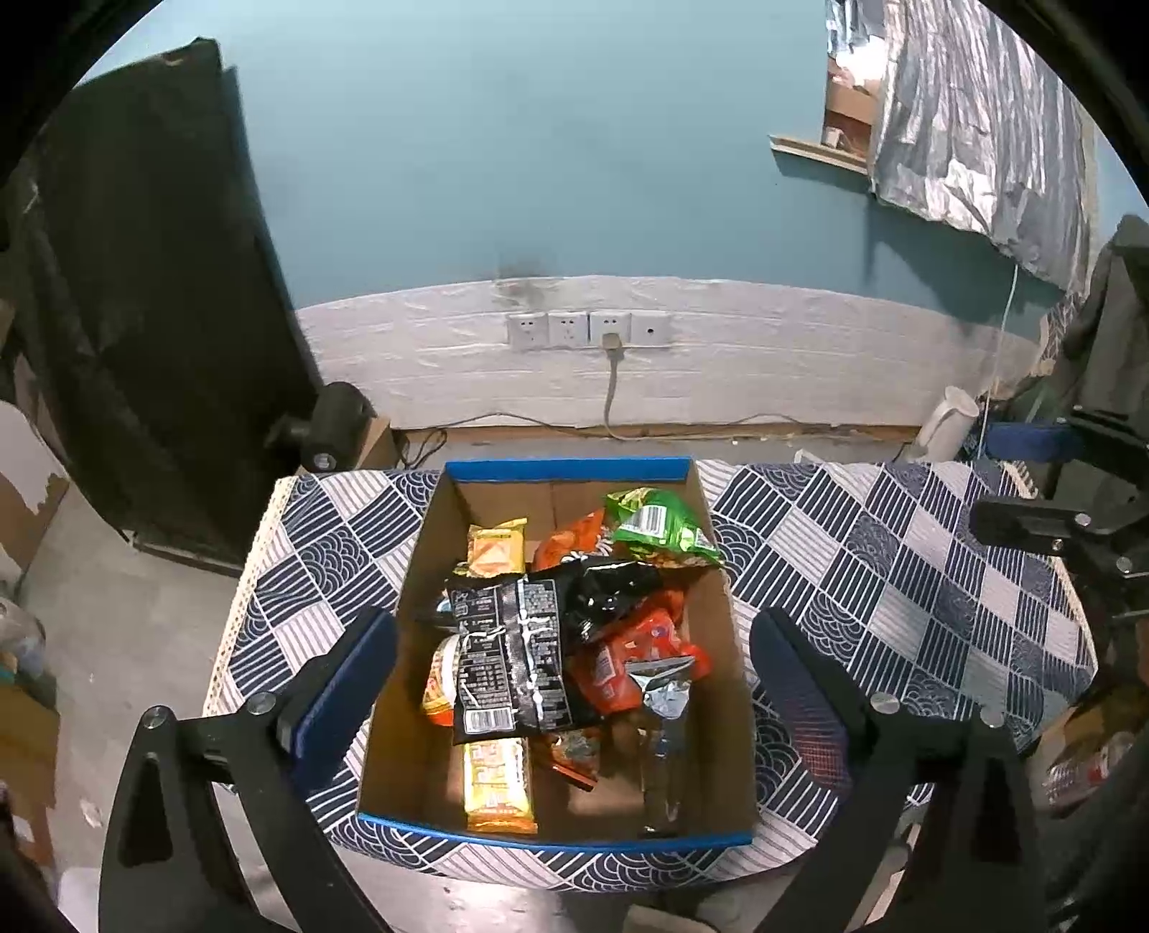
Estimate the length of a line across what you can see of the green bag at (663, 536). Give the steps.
True span: about 5.6 cm
Edges: (663, 489), (663, 565)
Span in the image = 565 - 489 = 76 px
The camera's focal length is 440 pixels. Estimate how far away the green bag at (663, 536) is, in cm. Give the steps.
Depth = focal length * true span / span in the image = 440 * 5.6 / 76 = 32.4 cm
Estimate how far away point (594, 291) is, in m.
0.821
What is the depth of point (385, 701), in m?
0.246
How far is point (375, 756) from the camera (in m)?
0.219
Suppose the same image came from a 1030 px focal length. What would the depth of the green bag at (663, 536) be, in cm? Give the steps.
Depth = focal length * true span / span in the image = 1030 * 5.6 / 76 = 75.9 cm
